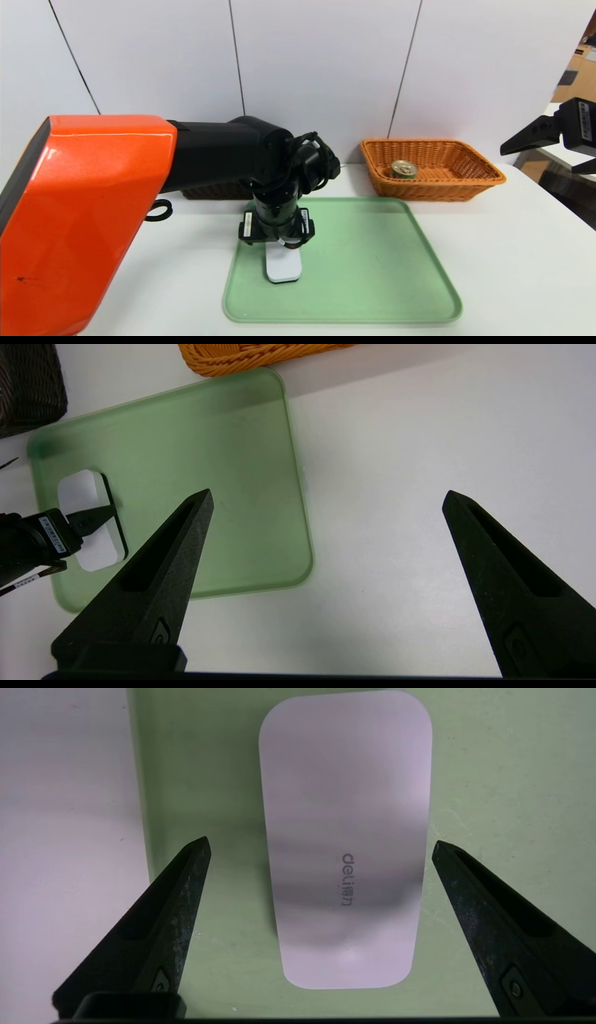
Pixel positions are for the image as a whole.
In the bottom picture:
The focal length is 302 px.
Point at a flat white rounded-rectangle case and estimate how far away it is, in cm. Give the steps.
Position in the image: (347, 837)
Edge pixels: (267, 845), (427, 836)
Size in the image = √((427 - 267)² + (845 - 836)²) = 160 px
True size ≈ 6.0 cm
Depth = focal length · true size / size in the image = 302 · 6.0 / 160 = 11.3 cm
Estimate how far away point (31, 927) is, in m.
0.172
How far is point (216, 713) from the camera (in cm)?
12.7
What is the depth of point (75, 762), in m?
0.138
